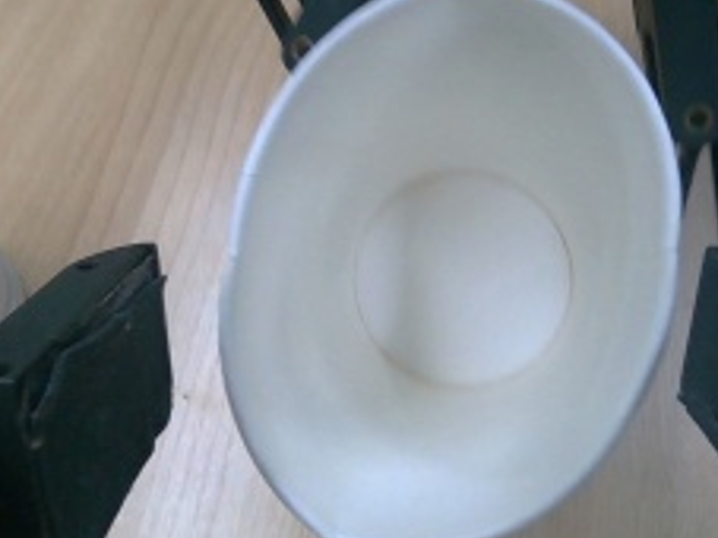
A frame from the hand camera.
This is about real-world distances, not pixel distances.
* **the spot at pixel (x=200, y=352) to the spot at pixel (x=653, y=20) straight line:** 17 cm
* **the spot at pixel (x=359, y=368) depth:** 13 cm
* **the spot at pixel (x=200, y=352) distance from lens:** 23 cm
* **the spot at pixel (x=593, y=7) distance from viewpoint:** 30 cm
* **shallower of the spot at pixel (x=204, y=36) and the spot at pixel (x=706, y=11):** the spot at pixel (x=706, y=11)
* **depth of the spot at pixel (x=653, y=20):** 12 cm
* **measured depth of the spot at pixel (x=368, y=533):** 11 cm
